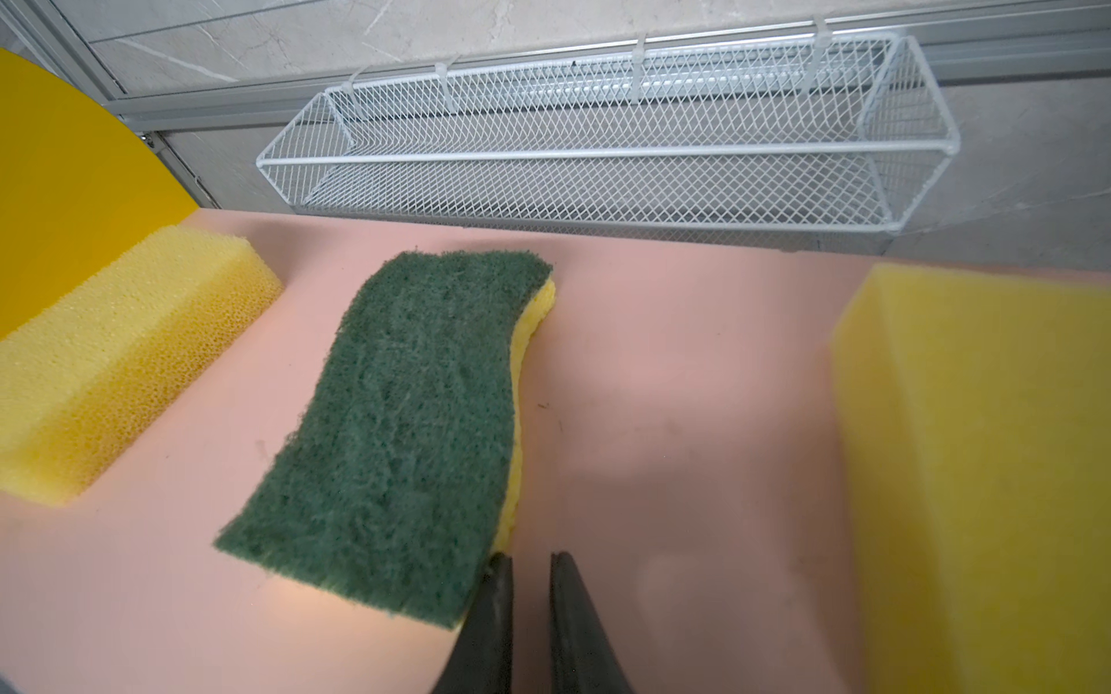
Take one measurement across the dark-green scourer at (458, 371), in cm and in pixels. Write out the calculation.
Physical size: about 11.0 cm
Opposite edges: (332, 593), (527, 251)
Apparent size = sqrt((527 - 332)^2 + (593 - 251)^2) = 394 px
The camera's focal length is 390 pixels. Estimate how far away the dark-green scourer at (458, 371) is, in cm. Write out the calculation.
Depth = focal length * physical size / apparent size = 390 * 11.0 / 394 = 10.9 cm
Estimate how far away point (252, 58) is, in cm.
38.3
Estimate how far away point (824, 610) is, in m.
0.087
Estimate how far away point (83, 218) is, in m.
0.218
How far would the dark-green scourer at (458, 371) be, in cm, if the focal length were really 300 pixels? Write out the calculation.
Depth = focal length * physical size / apparent size = 300 * 11.0 / 394 = 8.4 cm
